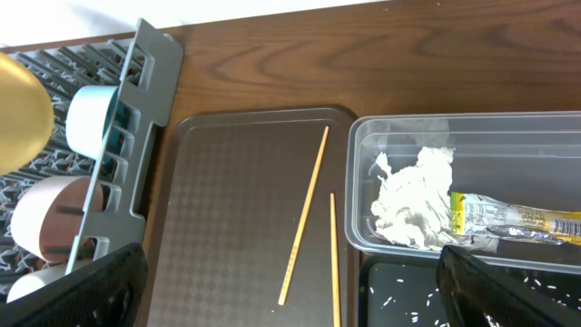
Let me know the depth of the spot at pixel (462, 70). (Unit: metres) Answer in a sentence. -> The range from the camera to the spot at pixel (462, 70) is 0.389m.
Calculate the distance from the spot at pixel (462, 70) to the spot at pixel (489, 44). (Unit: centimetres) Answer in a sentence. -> From the spot at pixel (462, 70) to the spot at pixel (489, 44) it is 5.1cm.
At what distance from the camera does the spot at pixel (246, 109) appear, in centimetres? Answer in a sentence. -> The spot at pixel (246, 109) appears at a camera distance of 46.3cm.
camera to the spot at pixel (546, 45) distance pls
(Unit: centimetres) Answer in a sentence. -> The z-distance from the camera to the spot at pixel (546, 45) is 36.9cm.
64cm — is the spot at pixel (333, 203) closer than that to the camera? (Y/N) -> Y
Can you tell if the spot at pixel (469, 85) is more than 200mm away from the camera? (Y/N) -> Y
